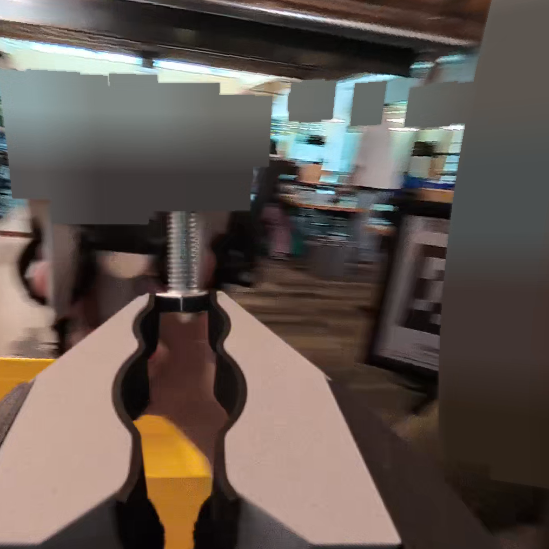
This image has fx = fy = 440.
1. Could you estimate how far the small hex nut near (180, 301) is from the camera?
130 mm or so.
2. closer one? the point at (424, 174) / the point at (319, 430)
The point at (319, 430), it seems.
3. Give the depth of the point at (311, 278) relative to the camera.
Approximately 4645 mm.
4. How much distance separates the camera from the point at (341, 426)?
The depth is 84 mm.
